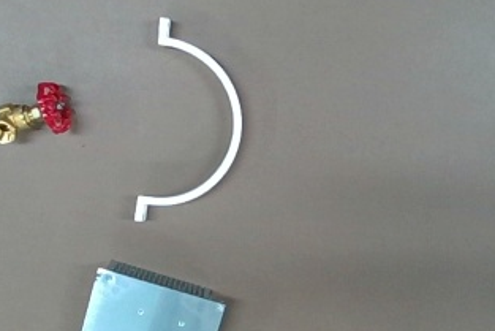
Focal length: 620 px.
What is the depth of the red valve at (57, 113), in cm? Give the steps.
Real size ≈ 4.9 cm
Endpoints: (43, 83), (66, 130)
Size in the image = √((66 - 43)² + (130 - 83)²) = 52 px
Depth = focal length × real size / size in the image = 620 × 4.9 / 52 = 58.4 cm
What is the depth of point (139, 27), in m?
0.600
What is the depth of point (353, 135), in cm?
60.8
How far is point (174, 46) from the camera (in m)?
0.602
